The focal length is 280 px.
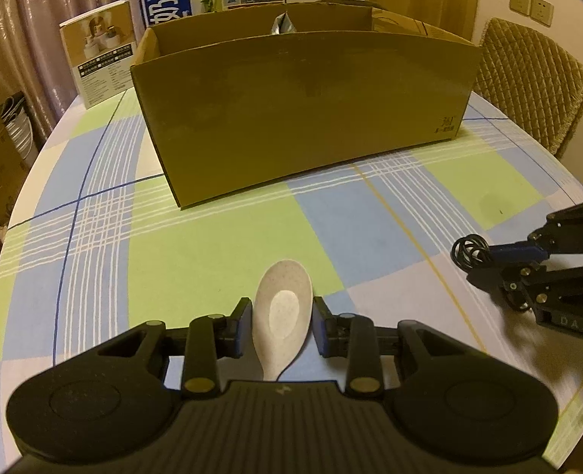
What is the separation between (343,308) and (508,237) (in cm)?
17.4

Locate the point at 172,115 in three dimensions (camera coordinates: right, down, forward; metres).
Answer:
(-0.078, -0.080, 0.163)

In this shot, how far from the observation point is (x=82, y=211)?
22.6 cm

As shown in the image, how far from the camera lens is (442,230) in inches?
8.09

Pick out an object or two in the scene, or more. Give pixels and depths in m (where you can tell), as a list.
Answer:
- silver packet [284, 24]: 0.246 m
- white speckled spoon [284, 297]: 0.151 m
- open cardboard box [307, 107]: 0.198 m
- quilted chair [534, 88]

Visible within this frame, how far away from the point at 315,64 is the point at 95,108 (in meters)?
0.447

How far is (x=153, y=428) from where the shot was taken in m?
0.042

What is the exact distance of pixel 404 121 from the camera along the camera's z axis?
0.244 m

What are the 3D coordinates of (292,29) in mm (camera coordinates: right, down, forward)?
(2, -225, 247)

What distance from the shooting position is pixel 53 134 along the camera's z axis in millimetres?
342

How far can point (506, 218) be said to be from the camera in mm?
214

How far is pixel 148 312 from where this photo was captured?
0.540 ft

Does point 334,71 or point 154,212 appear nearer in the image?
point 334,71

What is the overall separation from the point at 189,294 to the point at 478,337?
0.194 m

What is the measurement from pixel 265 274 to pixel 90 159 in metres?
0.295

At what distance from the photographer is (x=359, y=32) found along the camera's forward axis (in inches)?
6.29

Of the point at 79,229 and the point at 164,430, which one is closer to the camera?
the point at 164,430

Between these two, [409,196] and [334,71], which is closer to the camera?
[334,71]
